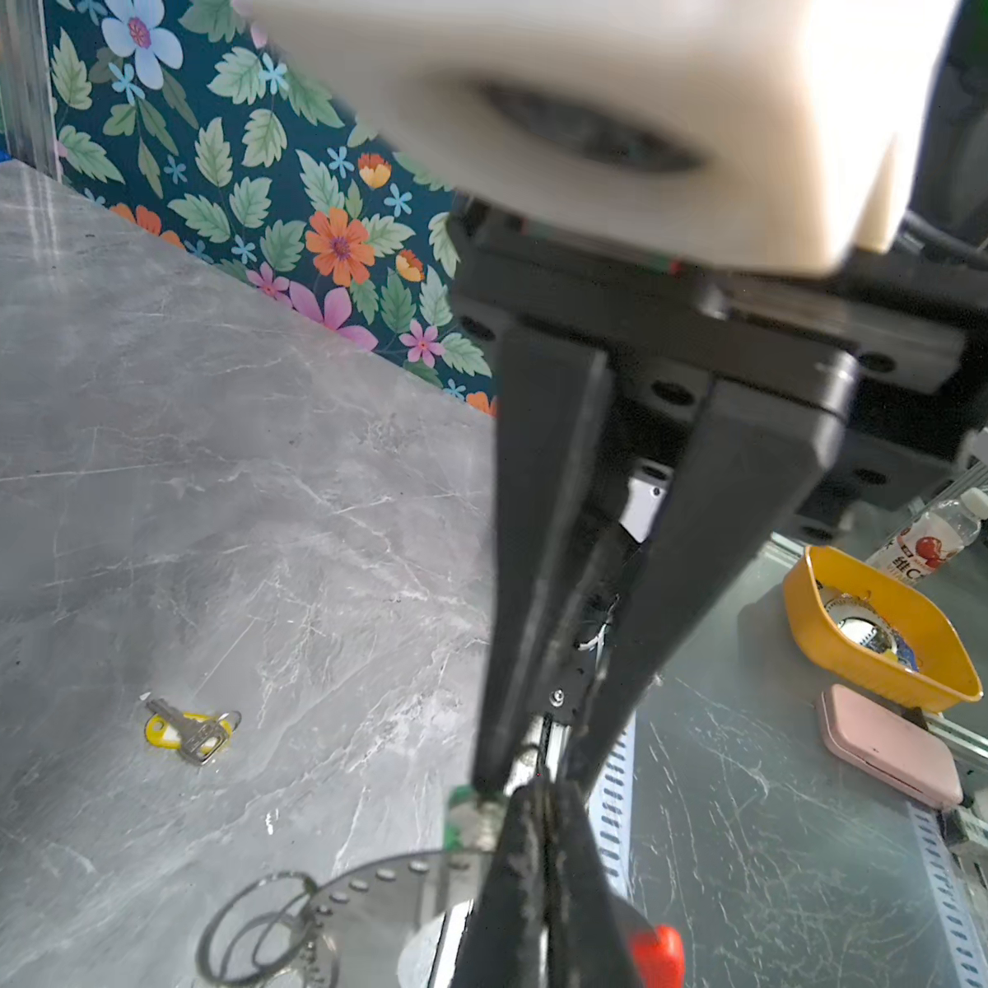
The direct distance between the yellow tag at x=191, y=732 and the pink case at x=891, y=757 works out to 646 millimeters.
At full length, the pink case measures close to 176 millimeters.
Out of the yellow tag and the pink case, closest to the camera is the yellow tag.
